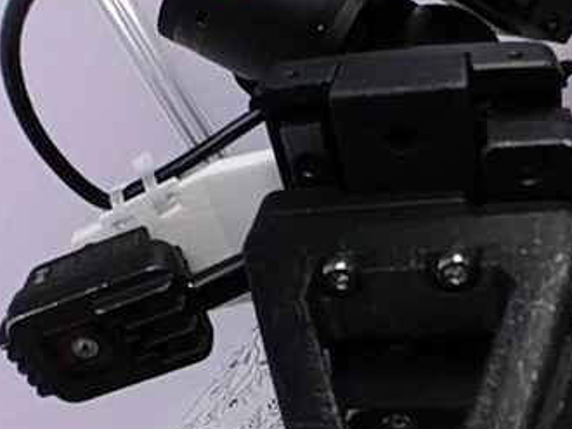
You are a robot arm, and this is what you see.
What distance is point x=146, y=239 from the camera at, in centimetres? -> Roughly 14.7 centimetres.
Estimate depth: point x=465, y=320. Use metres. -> Roughly 0.105 metres.
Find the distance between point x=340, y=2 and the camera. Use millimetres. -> Roughly 171 millimetres.
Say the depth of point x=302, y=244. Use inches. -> Roughly 4.5 inches.
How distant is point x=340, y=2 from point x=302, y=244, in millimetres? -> Roughly 91 millimetres.
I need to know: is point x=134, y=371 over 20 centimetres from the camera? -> Nope.
